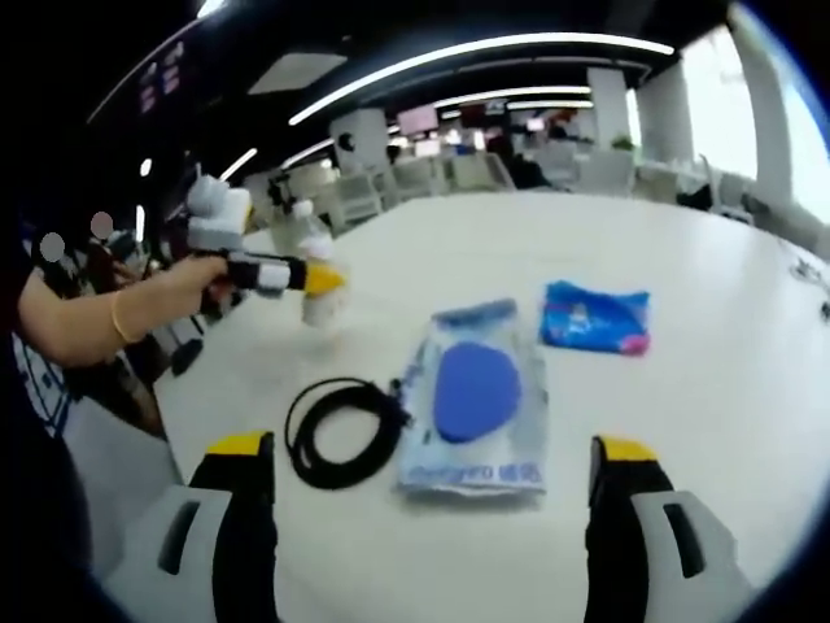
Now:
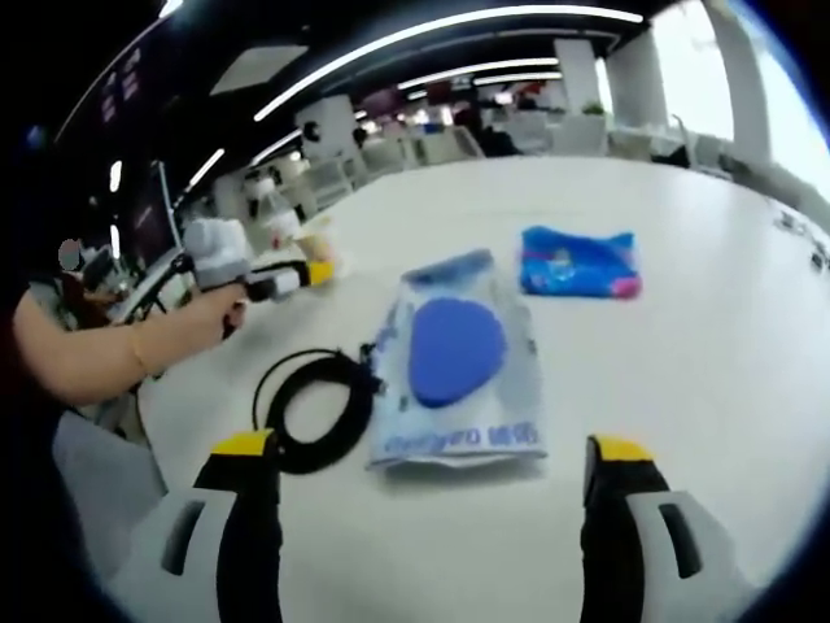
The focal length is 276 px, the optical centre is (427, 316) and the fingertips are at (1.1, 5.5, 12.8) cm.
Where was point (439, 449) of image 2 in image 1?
[457, 480]
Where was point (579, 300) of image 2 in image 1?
[592, 354]
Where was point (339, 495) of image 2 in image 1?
[364, 514]
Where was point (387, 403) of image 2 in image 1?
[413, 435]
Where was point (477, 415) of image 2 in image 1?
[491, 454]
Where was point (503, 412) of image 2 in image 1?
[514, 452]
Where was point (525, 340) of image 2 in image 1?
[539, 390]
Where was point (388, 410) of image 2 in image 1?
[413, 442]
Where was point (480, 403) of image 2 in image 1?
[494, 443]
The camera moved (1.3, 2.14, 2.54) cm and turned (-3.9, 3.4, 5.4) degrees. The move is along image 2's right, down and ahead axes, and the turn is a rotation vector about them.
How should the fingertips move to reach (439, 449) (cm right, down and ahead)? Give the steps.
Match in image 1: (457, 480)
Lens distortion: too large to triangulate
Depth by eye ~ 13.6 cm
Right of the camera ~ 0.7 cm
Down from the camera ~ 7.2 cm
Offset = (right, down, depth) - fingertips = (0.7, 7.2, 13.6) - (1.1, 5.5, 12.8) = (-0.4, 1.7, 0.8) cm
If I closed now, would that point be between the fingertips? maybe
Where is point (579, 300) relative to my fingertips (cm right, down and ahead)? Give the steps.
Match in image 1: (592, 354)
Lens distortion: too large to triangulate
Depth by eye ~ 22.8 cm
Right of the camera ~ 14.1 cm
Down from the camera ~ -1.5 cm
Offset = (right, down, depth) - fingertips = (14.1, -1.5, 22.8) - (1.1, 5.5, 12.8) = (13.0, -7.0, 10.0) cm
If I closed now, would that point be between the fingertips? no
